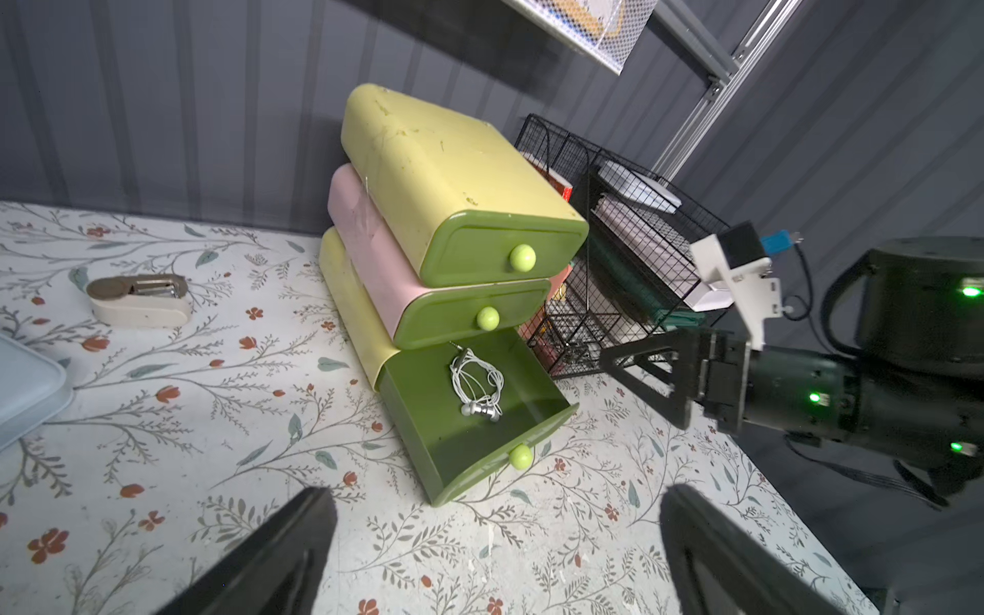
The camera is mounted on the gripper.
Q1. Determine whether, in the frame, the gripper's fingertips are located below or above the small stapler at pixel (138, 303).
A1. Below.

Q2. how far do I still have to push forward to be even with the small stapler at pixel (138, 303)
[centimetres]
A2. 21.3 cm.

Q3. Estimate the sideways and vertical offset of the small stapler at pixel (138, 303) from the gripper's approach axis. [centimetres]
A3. Left by 31.6 cm, down by 4.8 cm.

